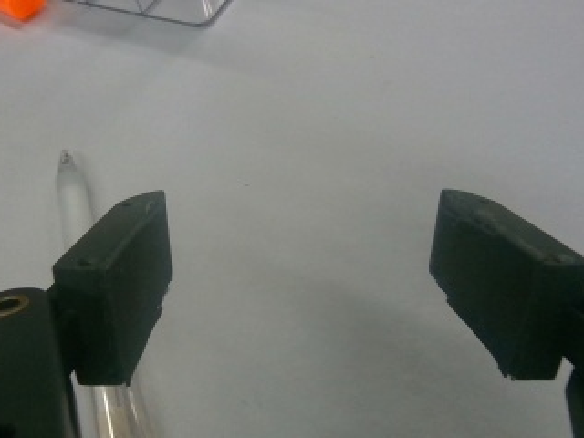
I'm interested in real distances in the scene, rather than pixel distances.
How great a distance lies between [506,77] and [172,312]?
175 mm

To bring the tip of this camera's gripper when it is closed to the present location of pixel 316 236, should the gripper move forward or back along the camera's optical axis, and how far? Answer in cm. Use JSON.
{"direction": "forward", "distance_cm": 3.5}

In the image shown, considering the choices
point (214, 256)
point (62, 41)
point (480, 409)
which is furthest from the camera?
point (62, 41)

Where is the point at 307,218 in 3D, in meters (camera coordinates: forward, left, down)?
(0.152, -0.006, 0.000)

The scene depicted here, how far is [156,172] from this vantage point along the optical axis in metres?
0.167

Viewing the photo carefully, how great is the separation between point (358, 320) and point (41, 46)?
0.229 meters

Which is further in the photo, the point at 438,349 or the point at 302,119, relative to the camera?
the point at 302,119

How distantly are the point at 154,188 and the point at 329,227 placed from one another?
0.074m

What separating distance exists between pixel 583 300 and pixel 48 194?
0.601 feet

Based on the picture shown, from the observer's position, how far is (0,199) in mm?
165

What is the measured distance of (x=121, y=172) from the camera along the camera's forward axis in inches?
6.63

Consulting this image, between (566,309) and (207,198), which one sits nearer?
(566,309)

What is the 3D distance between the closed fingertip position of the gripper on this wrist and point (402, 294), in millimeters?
44

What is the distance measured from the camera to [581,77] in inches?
7.11

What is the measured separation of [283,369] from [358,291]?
3.6cm

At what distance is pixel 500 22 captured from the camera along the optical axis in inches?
8.01

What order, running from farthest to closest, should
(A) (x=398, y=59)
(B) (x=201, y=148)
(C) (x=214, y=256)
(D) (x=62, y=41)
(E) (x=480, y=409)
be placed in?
(D) (x=62, y=41)
(A) (x=398, y=59)
(B) (x=201, y=148)
(C) (x=214, y=256)
(E) (x=480, y=409)

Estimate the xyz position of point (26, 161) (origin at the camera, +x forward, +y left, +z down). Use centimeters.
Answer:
(17.5, 12.2, -2.6)

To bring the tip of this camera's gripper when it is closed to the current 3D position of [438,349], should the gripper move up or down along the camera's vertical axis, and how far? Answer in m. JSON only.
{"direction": "down", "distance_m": 0.034}

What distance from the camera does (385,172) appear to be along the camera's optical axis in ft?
0.526

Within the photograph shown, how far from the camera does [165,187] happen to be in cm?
16.3

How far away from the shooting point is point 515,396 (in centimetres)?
11.7

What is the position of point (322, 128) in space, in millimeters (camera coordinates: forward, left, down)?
(174, -13, -39)

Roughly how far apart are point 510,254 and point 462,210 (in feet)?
0.048

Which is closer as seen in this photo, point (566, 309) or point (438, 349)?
point (566, 309)

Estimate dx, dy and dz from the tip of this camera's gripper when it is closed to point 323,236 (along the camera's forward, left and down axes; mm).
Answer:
(35, -8, 0)

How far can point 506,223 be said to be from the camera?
0.082 m
